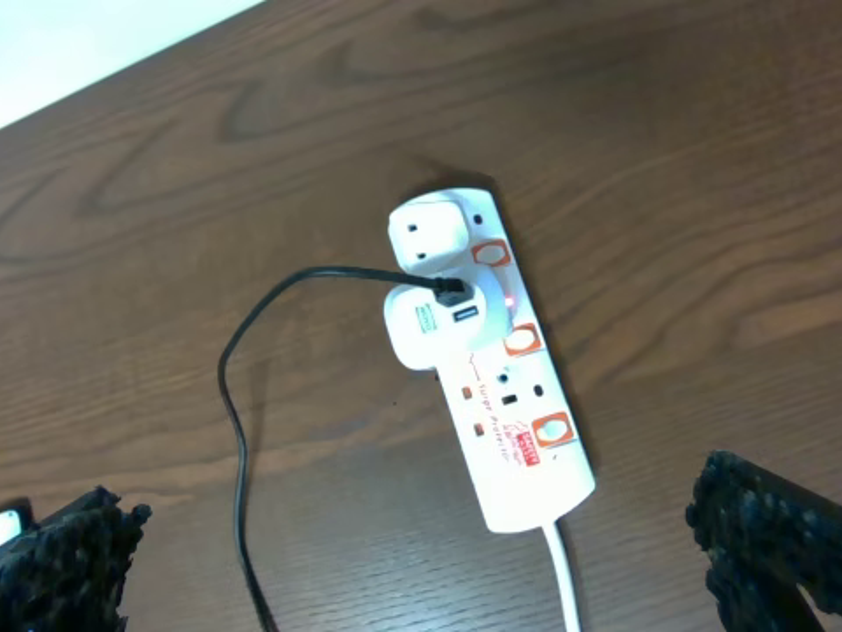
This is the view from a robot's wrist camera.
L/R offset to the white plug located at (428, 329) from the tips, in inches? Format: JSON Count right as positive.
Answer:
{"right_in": 0.8}
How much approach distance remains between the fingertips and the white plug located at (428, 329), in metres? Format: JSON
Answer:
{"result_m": 0.210}
